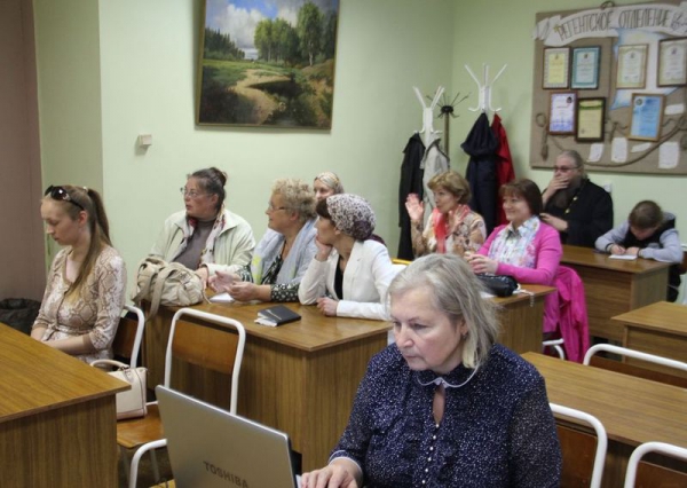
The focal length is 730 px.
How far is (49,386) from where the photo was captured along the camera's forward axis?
2.02 meters

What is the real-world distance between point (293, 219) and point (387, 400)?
75.2 inches

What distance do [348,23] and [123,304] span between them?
3.27 m

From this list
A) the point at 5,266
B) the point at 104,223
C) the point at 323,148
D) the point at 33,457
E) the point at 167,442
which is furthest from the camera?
the point at 323,148

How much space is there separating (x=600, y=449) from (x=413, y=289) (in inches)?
24.0

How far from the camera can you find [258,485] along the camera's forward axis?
1.25m

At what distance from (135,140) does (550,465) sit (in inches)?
133

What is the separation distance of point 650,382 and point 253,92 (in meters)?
3.30

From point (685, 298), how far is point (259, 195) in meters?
3.06

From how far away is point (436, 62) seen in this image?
6270 mm

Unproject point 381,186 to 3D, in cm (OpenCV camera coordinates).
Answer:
(31, -47, 591)

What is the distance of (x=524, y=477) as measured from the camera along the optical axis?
1.44 meters

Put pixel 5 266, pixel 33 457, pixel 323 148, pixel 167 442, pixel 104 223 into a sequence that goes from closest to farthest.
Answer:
pixel 167 442
pixel 33 457
pixel 104 223
pixel 5 266
pixel 323 148

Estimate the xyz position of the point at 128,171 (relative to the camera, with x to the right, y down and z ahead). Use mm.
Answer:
(-1235, -418, 4207)

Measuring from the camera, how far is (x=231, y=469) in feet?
4.21

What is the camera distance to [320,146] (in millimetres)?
5316

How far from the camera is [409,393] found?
62.5 inches

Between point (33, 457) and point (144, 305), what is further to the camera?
point (144, 305)

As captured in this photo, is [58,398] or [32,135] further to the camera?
[32,135]

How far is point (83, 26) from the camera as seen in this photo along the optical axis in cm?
407

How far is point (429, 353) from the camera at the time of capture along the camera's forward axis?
149 centimetres

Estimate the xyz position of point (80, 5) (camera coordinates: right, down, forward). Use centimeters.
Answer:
(-146, -133, 407)

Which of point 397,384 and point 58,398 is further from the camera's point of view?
point 58,398
